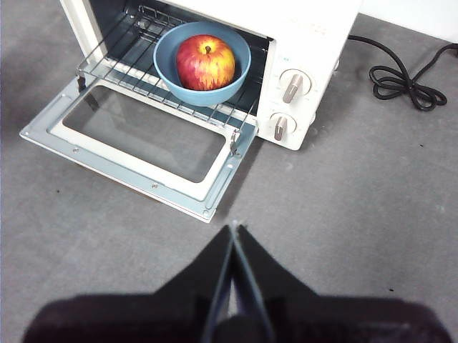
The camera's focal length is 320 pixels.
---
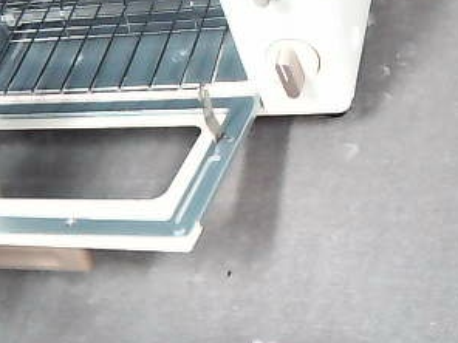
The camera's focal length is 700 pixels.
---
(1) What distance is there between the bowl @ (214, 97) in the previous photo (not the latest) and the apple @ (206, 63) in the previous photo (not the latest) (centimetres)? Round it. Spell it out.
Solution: Four centimetres
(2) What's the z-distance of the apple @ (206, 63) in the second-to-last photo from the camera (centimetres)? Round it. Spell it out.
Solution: Thirty-eight centimetres
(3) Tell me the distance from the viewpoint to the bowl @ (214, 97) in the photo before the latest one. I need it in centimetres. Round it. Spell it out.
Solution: Thirty-nine centimetres
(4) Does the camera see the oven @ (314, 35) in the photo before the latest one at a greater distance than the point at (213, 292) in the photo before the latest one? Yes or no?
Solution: Yes
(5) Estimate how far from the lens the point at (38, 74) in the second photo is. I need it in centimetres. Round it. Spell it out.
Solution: Sixty-three centimetres
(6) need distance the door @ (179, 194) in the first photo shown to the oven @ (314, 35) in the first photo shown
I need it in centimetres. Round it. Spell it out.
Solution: Twenty-four centimetres
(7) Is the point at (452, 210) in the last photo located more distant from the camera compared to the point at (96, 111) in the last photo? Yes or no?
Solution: No
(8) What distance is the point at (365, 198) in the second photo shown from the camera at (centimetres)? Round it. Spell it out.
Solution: Forty-eight centimetres
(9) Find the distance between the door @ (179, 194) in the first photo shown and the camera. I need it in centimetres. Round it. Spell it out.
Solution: Forty-one centimetres
